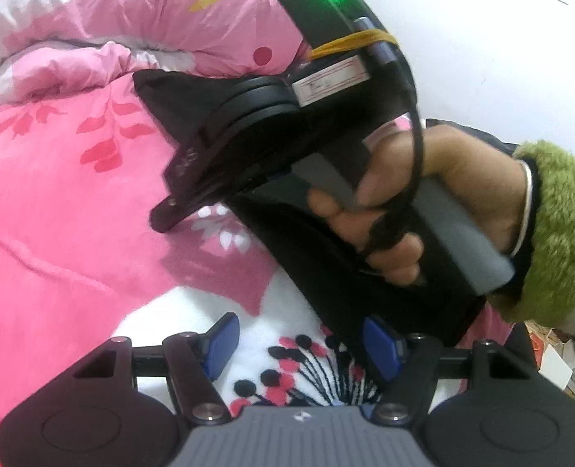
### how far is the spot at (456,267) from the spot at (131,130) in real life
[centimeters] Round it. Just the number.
37

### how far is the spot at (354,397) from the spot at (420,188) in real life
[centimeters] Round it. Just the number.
11

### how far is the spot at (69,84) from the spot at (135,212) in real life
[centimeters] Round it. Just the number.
36

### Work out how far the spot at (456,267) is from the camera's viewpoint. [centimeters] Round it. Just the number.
13

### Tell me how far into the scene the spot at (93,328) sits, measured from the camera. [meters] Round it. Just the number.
0.14

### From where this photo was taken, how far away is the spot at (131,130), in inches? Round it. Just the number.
13

